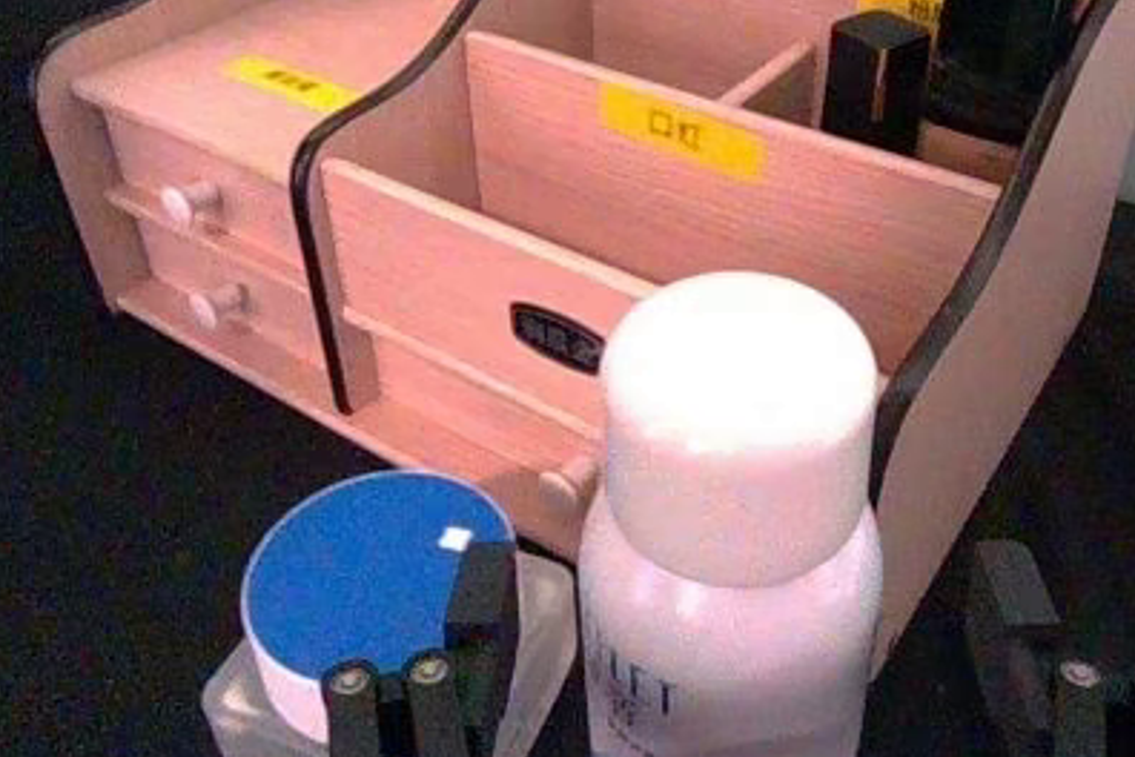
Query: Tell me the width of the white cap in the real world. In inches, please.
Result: 1.3in.
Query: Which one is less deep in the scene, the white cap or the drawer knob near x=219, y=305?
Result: The white cap.
